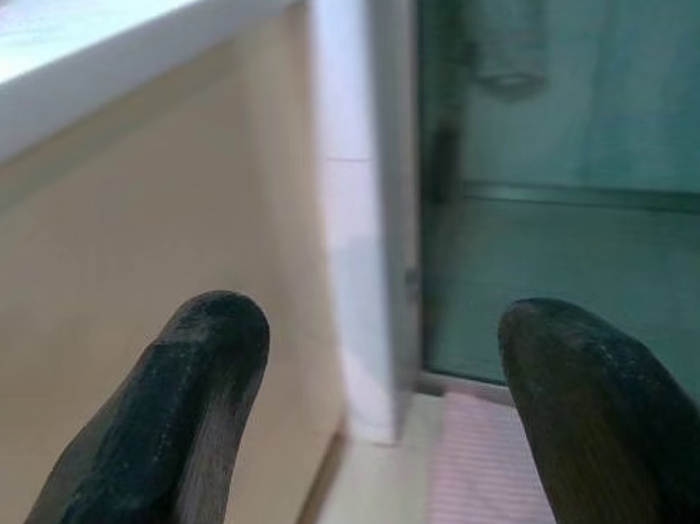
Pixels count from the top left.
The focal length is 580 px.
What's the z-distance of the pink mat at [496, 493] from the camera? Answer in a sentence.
Looking through the camera, the pink mat at [496, 493] is about 0.928 metres away.
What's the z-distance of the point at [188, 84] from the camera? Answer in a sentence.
Looking through the camera, the point at [188, 84] is about 0.452 metres away.
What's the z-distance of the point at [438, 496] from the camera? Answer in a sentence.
Looking through the camera, the point at [438, 496] is about 0.927 metres away.
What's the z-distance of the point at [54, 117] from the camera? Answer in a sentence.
Looking through the camera, the point at [54, 117] is about 0.328 metres away.
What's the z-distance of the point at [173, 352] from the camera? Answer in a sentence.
Looking through the camera, the point at [173, 352] is about 0.074 metres away.
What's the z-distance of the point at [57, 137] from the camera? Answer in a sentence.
Looking through the camera, the point at [57, 137] is about 0.331 metres away.
